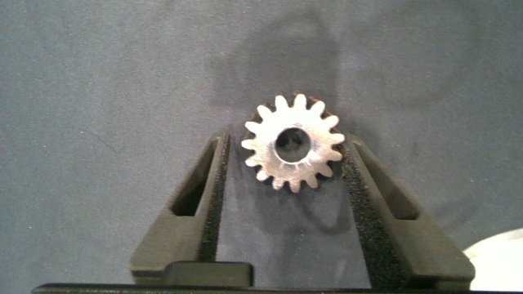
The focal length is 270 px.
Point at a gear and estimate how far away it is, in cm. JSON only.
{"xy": [297, 118], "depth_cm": 11.9}
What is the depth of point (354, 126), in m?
0.135
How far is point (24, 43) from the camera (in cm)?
13.1
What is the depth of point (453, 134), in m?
0.135
